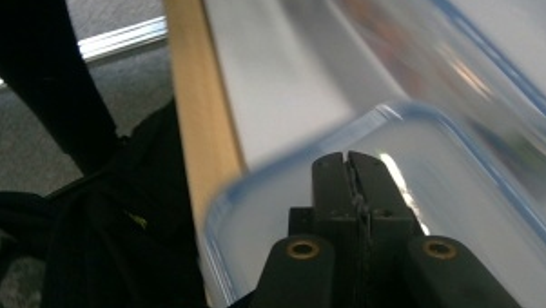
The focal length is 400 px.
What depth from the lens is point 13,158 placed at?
1175mm

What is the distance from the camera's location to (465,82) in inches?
7.47

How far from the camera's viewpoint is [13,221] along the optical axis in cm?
26.5

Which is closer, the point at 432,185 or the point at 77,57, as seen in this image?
the point at 432,185

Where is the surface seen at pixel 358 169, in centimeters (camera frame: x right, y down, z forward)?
(2.2, 0.4, 9.9)

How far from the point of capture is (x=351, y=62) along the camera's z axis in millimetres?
210

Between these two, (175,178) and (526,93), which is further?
(175,178)

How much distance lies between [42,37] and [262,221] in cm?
33.8

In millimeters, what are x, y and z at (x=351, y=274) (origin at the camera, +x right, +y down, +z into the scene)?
(16, 24, 77)

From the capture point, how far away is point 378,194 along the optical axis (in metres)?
0.085

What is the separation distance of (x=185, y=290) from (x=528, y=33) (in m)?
0.243

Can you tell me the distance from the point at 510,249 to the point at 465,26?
0.414ft

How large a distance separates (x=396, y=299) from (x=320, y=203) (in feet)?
0.081

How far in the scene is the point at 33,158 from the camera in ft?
3.805

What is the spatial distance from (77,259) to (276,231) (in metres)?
0.147

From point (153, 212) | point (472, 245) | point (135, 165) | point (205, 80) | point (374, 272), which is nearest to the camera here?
point (374, 272)

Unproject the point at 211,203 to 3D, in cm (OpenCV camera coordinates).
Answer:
(-2.8, 2.3, 18.8)

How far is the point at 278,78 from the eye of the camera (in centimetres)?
21.4

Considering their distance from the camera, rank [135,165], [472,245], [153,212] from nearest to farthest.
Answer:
[472,245] → [153,212] → [135,165]

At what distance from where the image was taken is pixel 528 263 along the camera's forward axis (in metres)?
0.135

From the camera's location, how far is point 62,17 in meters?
0.401

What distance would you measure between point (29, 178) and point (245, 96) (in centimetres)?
112.3

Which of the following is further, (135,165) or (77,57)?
(77,57)
